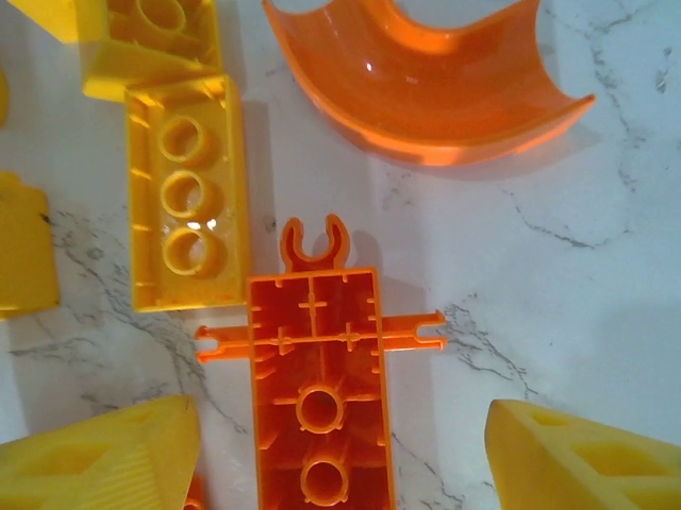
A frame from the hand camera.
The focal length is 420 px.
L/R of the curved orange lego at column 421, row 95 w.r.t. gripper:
right
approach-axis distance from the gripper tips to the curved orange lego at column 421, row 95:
5 cm
